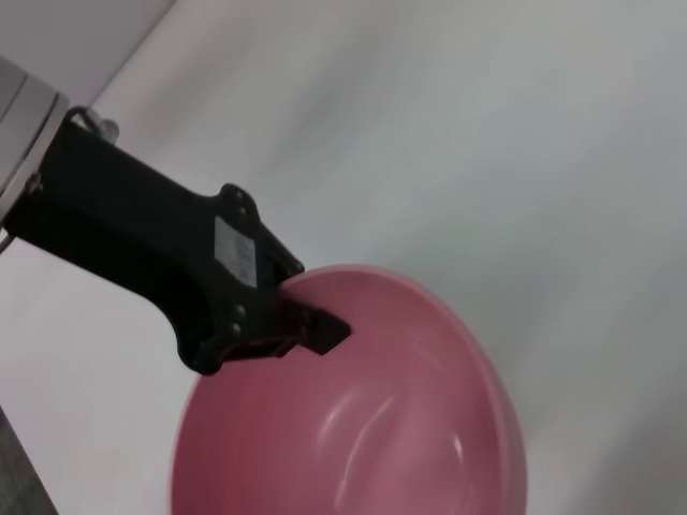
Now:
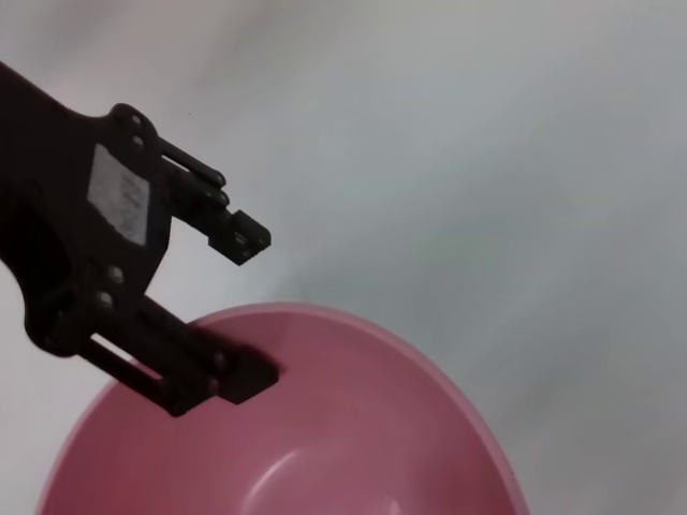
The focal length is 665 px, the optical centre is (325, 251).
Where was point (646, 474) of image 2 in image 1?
out of view
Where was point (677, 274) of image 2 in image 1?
out of view
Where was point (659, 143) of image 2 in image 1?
out of view
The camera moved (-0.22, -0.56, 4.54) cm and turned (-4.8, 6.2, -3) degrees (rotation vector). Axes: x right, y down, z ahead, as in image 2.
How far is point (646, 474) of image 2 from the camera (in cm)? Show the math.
In image 1: out of view, so can't triangulate
Estimated depth ≈ 31.2 cm
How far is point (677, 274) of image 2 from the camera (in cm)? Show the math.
In image 1: out of view, so can't triangulate
Estimated depth ≈ 32.4 cm
